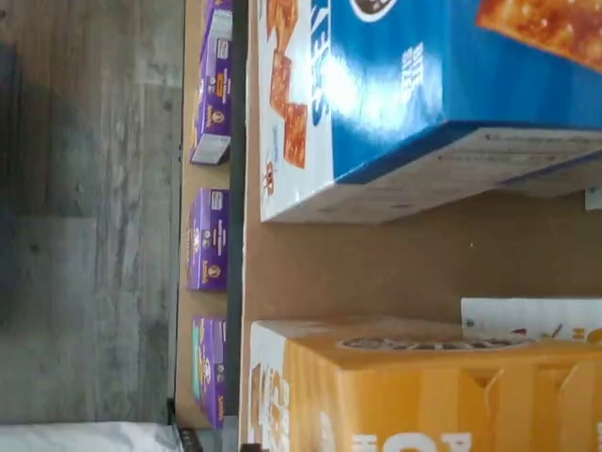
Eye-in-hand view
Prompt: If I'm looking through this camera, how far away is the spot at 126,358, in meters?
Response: 0.975

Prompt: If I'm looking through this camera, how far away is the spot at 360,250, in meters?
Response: 0.341

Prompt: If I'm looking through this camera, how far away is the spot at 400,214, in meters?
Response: 0.296

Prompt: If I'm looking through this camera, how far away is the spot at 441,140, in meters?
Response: 0.142

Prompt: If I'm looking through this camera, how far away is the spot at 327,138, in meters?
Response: 0.205

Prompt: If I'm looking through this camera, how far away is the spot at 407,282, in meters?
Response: 0.348

